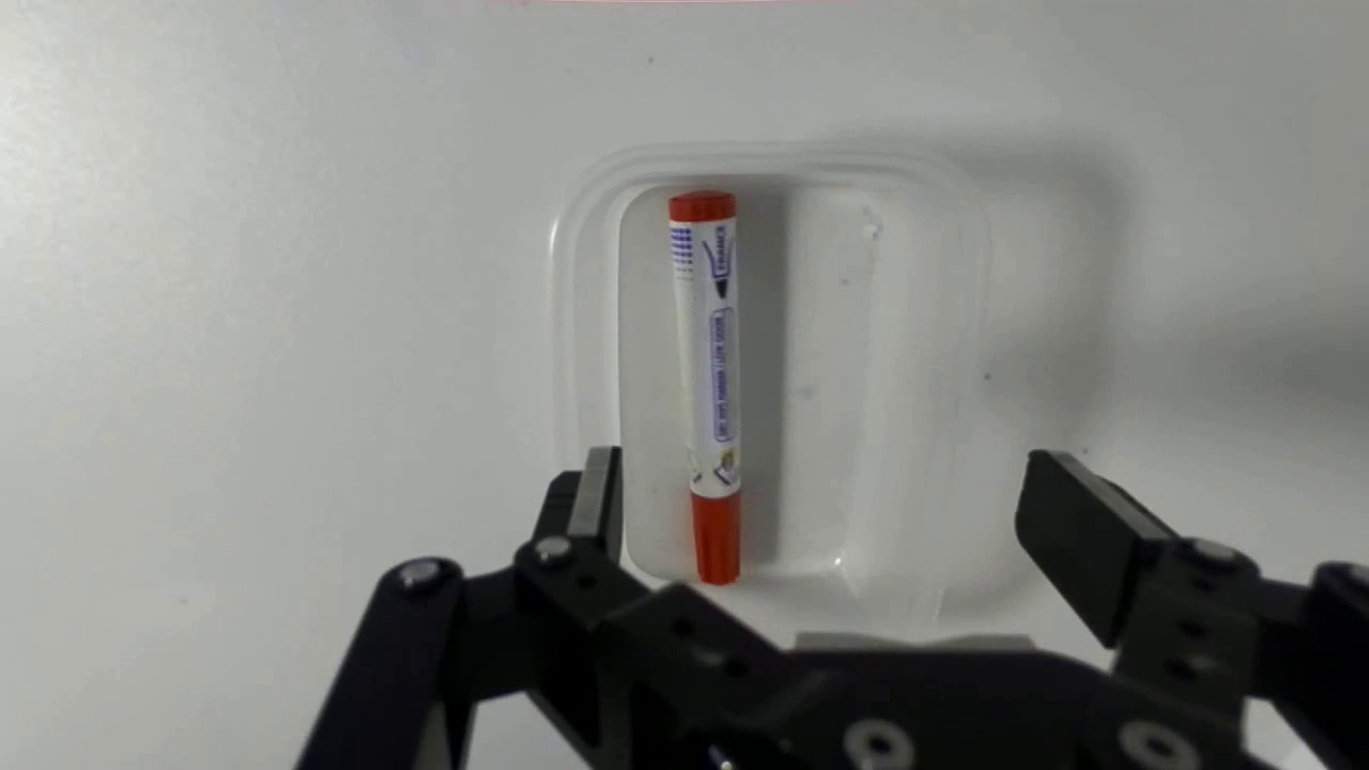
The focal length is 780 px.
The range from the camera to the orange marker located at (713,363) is 244mm.
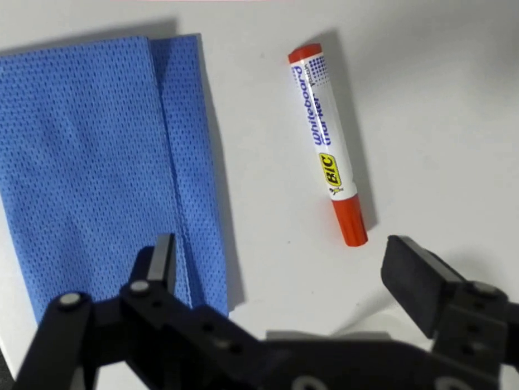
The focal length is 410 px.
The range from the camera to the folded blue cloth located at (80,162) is 255mm.
